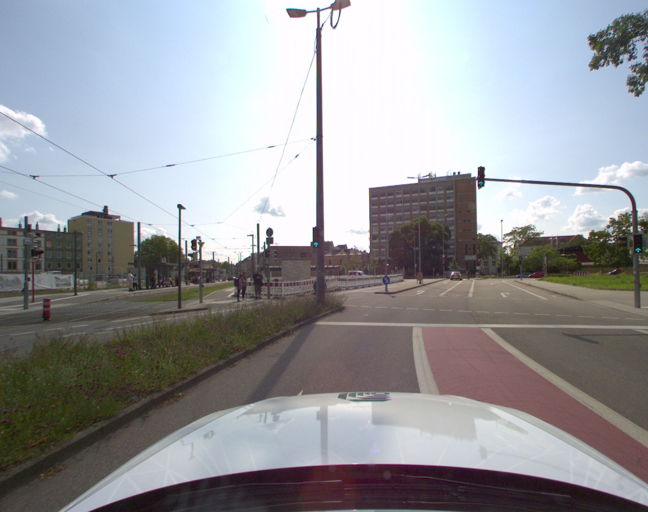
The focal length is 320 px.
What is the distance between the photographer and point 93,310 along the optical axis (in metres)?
16.7

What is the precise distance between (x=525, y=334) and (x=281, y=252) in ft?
206

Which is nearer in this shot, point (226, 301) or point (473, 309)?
point (473, 309)

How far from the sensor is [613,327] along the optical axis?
7870 mm

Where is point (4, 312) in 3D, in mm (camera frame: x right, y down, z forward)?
(-14519, 2594, 16236)

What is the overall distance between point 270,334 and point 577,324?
873cm

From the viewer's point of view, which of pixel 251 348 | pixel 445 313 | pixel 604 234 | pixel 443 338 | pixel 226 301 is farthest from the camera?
pixel 604 234

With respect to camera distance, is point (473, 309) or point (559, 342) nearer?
point (559, 342)

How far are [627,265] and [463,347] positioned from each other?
98.3 m

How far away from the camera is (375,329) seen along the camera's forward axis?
8273 mm

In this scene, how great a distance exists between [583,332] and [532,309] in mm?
5127

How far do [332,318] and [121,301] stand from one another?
18217 mm

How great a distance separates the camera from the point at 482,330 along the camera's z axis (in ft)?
25.8

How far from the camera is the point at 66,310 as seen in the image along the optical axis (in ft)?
55.8

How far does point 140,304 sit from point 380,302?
14072 mm

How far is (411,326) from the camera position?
27.8 feet

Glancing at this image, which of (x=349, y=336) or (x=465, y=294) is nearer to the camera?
(x=349, y=336)

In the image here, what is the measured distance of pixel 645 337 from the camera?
658cm

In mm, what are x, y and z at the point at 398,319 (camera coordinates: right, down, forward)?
(2427, 2027, 9934)

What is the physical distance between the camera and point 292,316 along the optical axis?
29.5ft

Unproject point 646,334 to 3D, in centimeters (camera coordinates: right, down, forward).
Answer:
(797, 191, 687)

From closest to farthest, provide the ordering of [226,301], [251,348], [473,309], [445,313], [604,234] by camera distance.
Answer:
[251,348]
[445,313]
[473,309]
[226,301]
[604,234]

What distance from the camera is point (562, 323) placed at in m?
8.63
